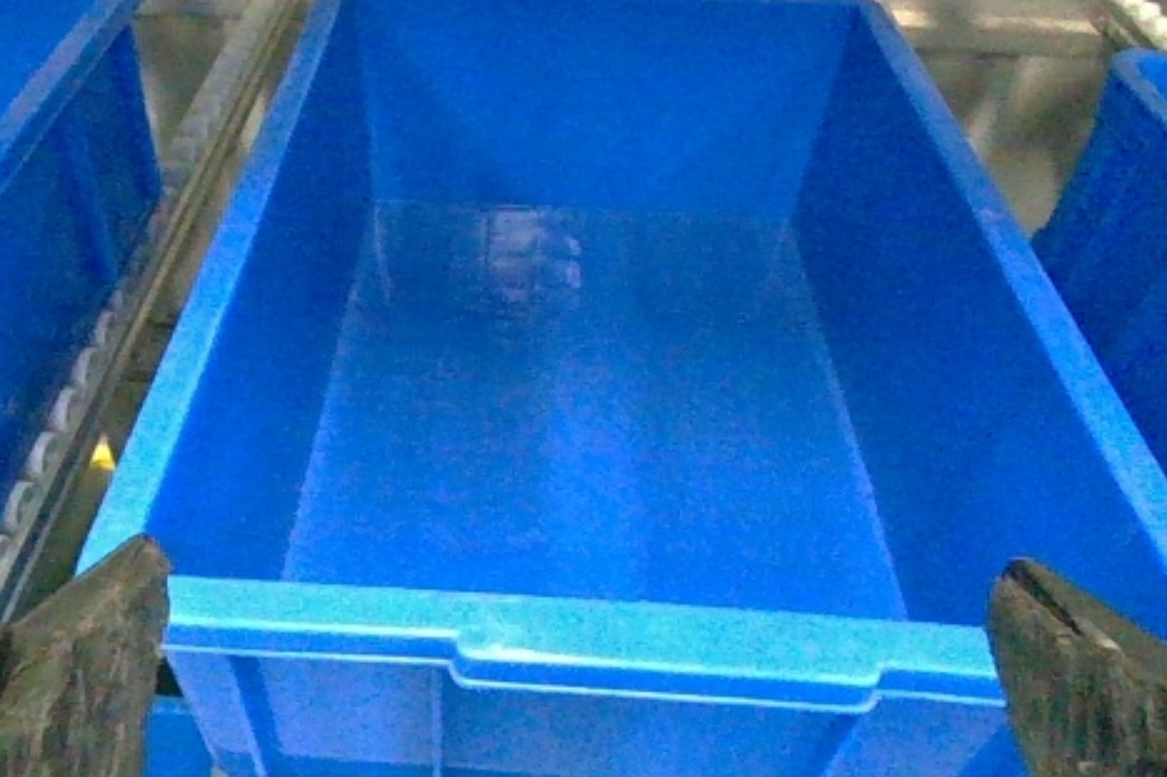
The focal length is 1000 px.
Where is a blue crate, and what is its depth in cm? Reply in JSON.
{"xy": [623, 393], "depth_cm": 61.6}
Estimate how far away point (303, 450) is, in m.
0.559
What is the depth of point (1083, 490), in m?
0.358
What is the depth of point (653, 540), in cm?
53.0
